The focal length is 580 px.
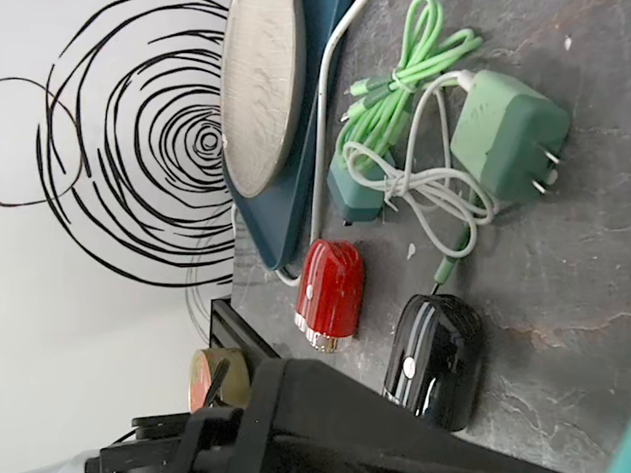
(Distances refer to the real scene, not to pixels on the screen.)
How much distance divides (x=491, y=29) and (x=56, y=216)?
1.791 ft

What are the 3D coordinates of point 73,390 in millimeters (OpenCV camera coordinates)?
(-269, 168, 722)

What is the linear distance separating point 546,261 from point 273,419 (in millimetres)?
156

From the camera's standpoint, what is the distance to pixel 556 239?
0.240m

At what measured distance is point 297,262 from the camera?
509mm

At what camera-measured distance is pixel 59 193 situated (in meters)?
0.685

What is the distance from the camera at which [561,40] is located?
0.241 meters

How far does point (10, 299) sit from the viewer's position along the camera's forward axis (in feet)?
2.245

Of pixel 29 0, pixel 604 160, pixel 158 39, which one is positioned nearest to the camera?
pixel 604 160

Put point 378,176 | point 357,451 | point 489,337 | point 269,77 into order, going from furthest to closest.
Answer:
point 269,77 → point 378,176 → point 489,337 → point 357,451

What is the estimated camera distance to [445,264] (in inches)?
11.78

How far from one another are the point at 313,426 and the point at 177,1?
0.640 meters

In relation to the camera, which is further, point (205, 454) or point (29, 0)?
point (29, 0)

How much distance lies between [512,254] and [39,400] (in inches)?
24.34

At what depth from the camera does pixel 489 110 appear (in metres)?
0.246

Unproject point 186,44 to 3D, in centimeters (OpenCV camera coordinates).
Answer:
(-13.7, -20.1, 70.6)

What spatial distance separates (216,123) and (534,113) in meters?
0.546

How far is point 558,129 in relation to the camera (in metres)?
0.232

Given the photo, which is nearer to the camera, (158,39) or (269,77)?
(269,77)

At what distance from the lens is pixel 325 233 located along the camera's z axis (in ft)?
1.507

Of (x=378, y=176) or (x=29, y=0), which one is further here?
(x=29, y=0)

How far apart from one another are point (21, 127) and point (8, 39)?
0.079 metres

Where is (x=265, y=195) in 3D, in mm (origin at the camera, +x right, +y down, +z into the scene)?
(-41, -36, 574)
